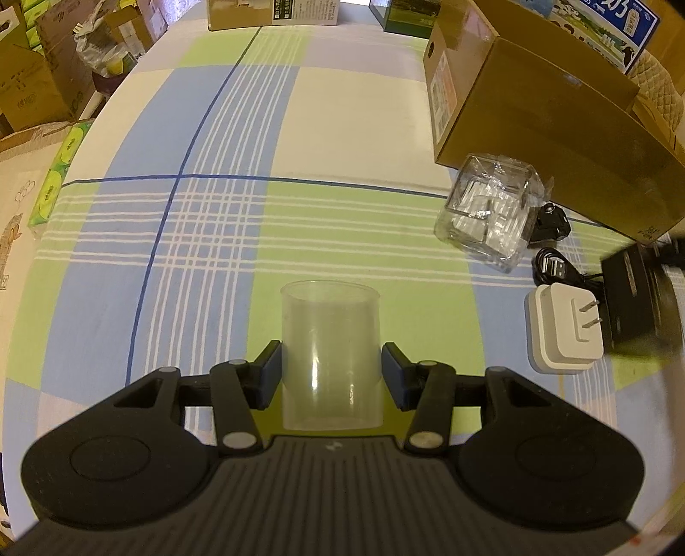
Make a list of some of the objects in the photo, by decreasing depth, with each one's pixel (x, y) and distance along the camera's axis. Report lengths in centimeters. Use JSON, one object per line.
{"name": "dark green box", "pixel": [413, 18], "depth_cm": 34.4}
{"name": "brown cardboard box", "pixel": [222, 14], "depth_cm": 30.1}
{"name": "clear plastic bag", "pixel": [491, 208], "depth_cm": 20.8}
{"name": "black cable", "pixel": [550, 266], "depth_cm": 20.0}
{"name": "white power adapter", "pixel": [565, 329], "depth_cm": 17.0}

